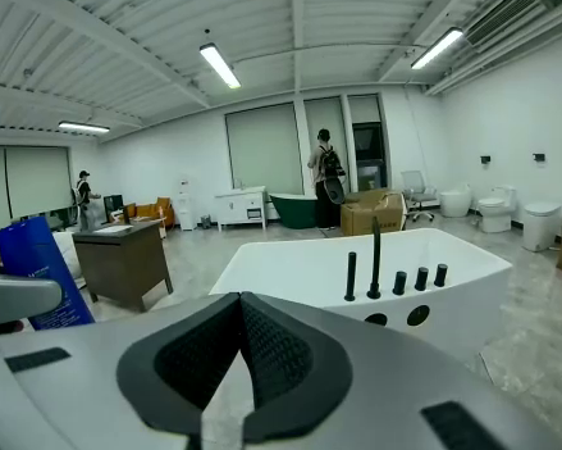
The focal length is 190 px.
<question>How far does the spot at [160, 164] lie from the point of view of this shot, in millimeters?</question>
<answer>The depth is 4008 mm.</answer>
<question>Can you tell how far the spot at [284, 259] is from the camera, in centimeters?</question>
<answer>Somewhere near 114.4 cm.</answer>
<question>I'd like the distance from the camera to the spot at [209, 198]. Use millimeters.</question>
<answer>The spot at [209, 198] sits about 4176 mm away.</answer>
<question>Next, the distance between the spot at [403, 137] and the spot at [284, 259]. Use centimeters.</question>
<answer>I get 408.9 cm.</answer>
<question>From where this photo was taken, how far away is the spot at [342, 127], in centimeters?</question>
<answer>Approximately 381.2 cm.</answer>
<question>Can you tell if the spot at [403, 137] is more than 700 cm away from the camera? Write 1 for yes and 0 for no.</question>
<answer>0</answer>
